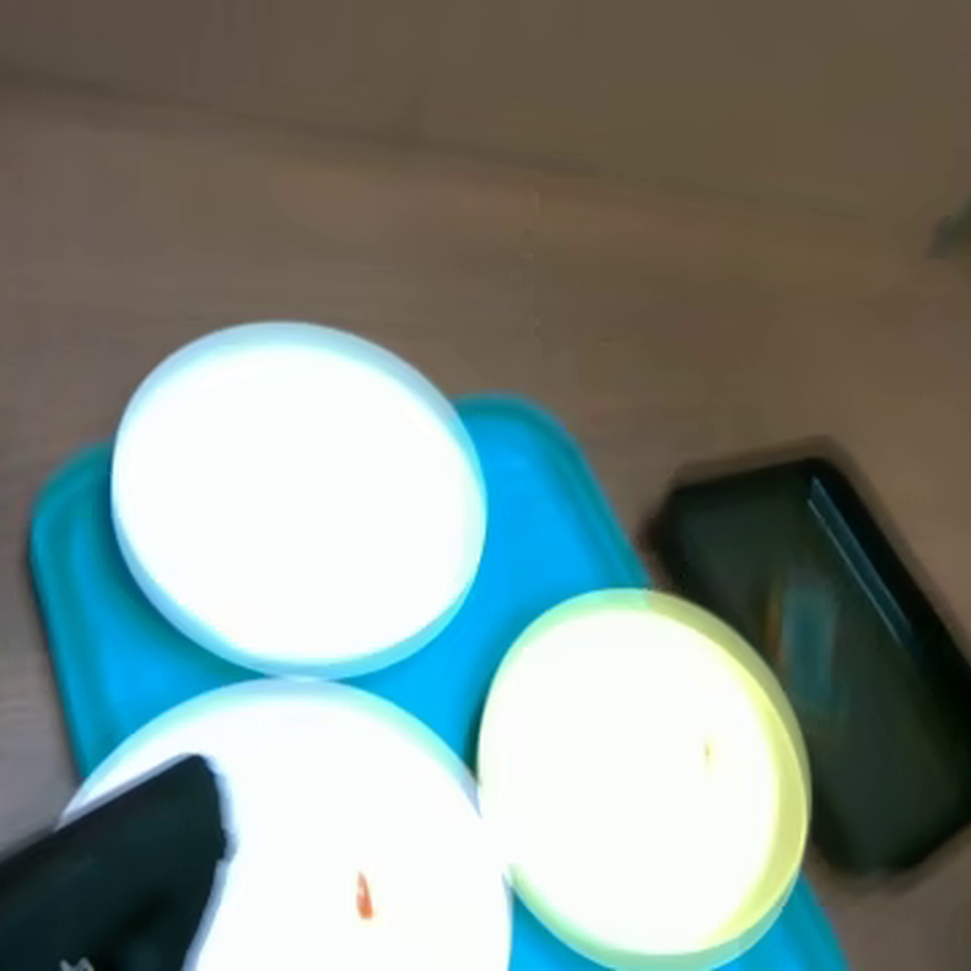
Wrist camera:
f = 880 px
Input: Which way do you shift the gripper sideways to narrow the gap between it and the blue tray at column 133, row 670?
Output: left
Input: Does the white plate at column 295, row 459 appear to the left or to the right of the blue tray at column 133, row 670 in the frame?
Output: right
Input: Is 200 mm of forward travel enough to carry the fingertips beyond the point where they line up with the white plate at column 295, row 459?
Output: no
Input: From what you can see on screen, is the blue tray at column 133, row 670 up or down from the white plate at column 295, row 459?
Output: down
